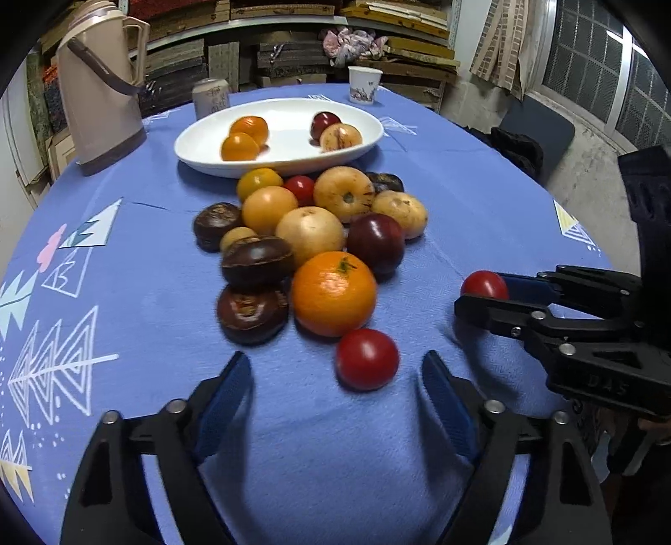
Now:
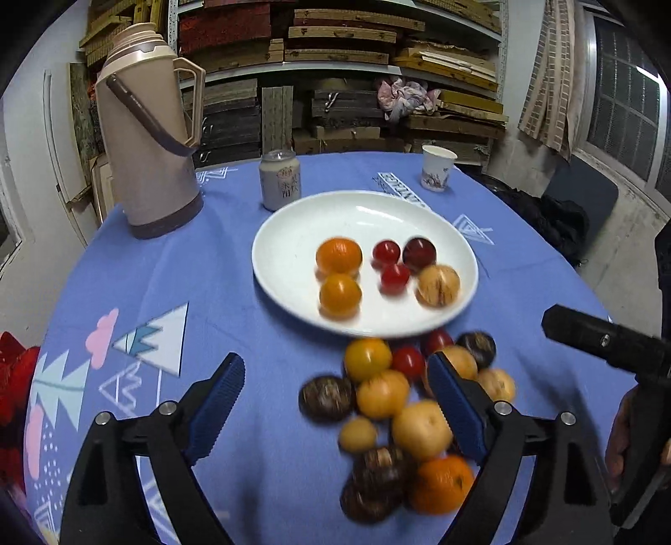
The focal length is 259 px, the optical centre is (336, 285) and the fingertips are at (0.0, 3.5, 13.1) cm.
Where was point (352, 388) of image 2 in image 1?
[242, 211]
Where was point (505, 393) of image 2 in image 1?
[409, 208]
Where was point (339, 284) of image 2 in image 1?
[236, 137]
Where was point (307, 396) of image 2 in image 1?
[199, 218]
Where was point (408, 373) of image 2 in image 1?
[298, 193]
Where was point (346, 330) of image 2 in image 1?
[244, 169]
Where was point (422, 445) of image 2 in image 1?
[301, 237]
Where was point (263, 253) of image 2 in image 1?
[188, 142]
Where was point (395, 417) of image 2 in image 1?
[278, 222]
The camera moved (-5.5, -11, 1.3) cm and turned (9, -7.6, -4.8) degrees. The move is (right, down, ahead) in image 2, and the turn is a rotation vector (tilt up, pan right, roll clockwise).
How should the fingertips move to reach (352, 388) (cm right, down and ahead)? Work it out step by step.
Same point in image 1: (242, 211)
Lens distortion: too large to triangulate
Estimated depth ≈ 18.5 cm
Right of the camera ≈ 1.2 cm
Down from the camera ≈ 7.8 cm
From the fingertips = (right, down, depth) - fingertips = (1.2, 7.8, 18.5) - (0.0, 3.5, 13.1) = (1.2, 4.3, 5.4) cm
Between the fingers? no
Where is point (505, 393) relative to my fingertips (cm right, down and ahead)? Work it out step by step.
Same point in image 1: (409, 208)
Lens distortion: too large to triangulate
Estimated depth ≈ 16.4 cm
Right of the camera ≈ 13.7 cm
Down from the camera ≈ 8.8 cm
From the fingertips = (right, down, depth) - fingertips = (13.7, 8.8, 16.4) - (0.0, 3.5, 13.1) = (13.7, 5.3, 3.3) cm
Between the fingers? no
